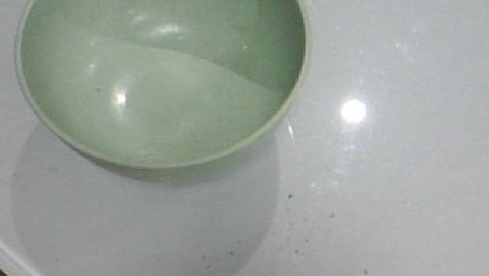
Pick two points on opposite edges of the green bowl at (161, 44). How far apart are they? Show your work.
Real span ≈ 12.8 cm
Opposite edges: (17, 48), (306, 48)
Span in the image = 306 - 17 = 289 px
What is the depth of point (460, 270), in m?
0.319
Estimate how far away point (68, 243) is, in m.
0.321
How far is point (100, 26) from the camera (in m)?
0.332
